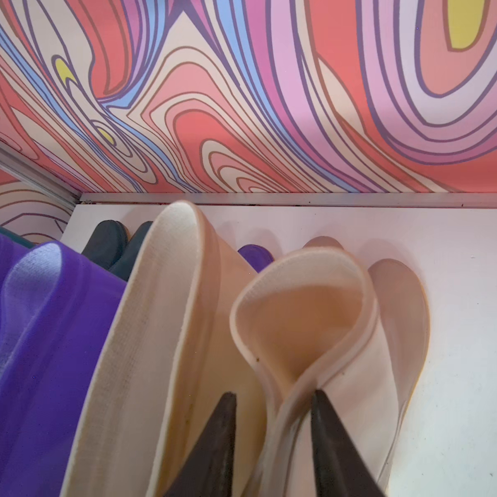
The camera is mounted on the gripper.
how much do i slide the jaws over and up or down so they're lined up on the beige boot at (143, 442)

6.1 cm left and 4.4 cm down, roughly.

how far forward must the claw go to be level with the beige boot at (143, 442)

1.4 cm in the pointing direction.

